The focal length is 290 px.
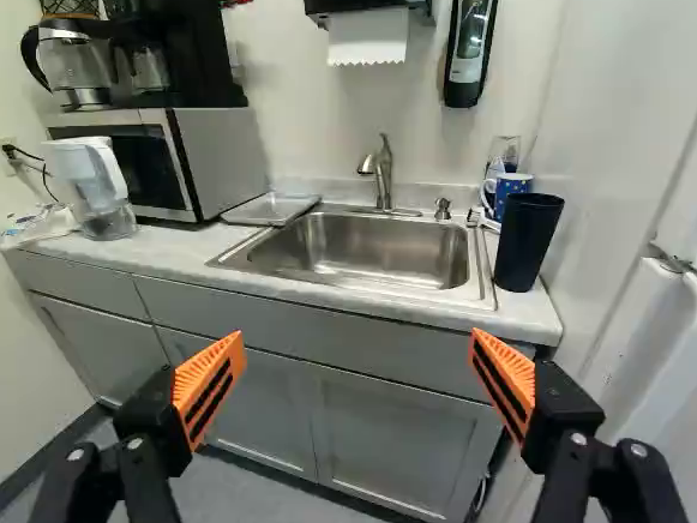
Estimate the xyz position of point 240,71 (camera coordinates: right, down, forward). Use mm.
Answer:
(-372, -654, 1011)

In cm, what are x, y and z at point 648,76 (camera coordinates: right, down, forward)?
(34.4, -21.3, 31.2)

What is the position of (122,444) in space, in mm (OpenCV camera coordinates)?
(-80, 65, 99)

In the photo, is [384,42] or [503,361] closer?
[503,361]

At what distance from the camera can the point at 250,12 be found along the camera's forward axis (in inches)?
36.22

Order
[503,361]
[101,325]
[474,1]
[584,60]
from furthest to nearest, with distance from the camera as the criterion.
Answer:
[101,325] > [474,1] > [584,60] > [503,361]

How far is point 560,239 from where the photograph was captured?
0.508 m

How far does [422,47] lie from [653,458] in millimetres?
1010

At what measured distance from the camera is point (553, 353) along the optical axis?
45.6 cm

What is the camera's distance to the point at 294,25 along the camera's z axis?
0.899 meters

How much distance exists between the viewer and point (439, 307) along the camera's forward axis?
50.1cm

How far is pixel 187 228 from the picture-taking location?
0.880m

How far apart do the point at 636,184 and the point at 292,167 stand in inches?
39.65

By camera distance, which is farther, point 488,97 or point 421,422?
point 488,97

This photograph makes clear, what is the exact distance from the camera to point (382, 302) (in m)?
0.531

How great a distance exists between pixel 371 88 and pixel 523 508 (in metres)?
1.104

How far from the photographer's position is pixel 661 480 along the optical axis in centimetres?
8.2

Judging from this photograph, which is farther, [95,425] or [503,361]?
[95,425]

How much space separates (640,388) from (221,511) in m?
1.142

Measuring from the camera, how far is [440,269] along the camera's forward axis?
0.897 metres

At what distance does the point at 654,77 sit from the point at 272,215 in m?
0.867

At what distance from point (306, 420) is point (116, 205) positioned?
79.0cm

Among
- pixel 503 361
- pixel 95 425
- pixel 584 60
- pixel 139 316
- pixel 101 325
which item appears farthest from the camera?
pixel 95 425
